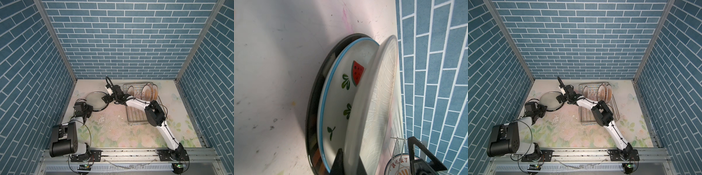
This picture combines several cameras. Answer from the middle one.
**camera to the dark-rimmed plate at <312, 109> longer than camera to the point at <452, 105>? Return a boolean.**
false

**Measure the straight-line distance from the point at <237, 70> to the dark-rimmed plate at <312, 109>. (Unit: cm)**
roughly 5.9 cm

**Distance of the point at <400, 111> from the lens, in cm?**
roughly 51.2 cm

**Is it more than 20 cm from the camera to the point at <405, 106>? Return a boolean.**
true

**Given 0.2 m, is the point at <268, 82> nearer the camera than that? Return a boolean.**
true

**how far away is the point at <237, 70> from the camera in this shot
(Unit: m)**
roughly 0.068 m

